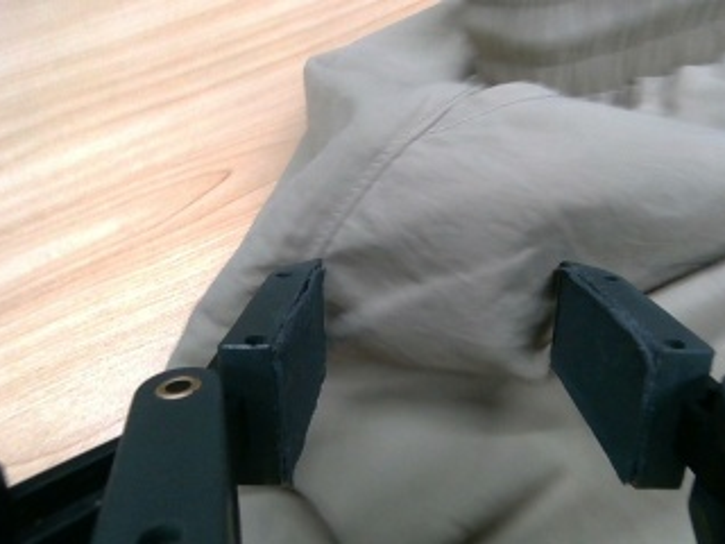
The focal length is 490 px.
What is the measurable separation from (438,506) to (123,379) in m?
0.105

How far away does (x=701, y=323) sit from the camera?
0.124 metres

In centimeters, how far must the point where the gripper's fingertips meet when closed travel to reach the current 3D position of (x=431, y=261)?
1.0

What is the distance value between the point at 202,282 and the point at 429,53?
0.118 meters

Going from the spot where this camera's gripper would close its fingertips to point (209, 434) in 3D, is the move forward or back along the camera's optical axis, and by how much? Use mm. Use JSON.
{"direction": "back", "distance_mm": 54}

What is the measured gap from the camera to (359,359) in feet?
0.425

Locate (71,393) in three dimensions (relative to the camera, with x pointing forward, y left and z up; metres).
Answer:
(0.156, 0.089, -0.037)

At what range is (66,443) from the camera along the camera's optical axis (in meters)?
0.149

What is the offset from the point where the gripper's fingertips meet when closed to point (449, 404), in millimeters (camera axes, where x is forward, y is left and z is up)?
(9, -5, -26)

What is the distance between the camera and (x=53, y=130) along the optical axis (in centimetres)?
21.3

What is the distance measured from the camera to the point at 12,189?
0.655 feet

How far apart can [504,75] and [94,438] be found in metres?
0.186

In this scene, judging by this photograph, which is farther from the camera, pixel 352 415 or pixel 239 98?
pixel 239 98

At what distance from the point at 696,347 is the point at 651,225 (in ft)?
0.198

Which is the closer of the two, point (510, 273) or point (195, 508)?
point (195, 508)

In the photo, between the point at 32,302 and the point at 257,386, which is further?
the point at 32,302

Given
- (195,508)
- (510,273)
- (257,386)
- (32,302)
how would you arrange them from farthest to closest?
(32,302)
(510,273)
(257,386)
(195,508)

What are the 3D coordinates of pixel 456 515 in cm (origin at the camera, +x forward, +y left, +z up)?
(10.4, -2.0, -5.2)

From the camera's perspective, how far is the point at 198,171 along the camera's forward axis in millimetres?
192

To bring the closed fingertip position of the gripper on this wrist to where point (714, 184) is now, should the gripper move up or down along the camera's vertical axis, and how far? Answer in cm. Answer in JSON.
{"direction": "up", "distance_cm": 3.1}

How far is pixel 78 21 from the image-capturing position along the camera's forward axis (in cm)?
24.6

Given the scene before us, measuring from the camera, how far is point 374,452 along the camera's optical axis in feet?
0.379

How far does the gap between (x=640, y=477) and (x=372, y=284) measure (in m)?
0.068

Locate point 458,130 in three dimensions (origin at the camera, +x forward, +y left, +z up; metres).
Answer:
(0.131, -0.026, 0.038)

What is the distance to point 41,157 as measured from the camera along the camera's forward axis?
20.6 cm

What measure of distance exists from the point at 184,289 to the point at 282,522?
0.088 m

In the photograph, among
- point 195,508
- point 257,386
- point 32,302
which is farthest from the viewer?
point 32,302
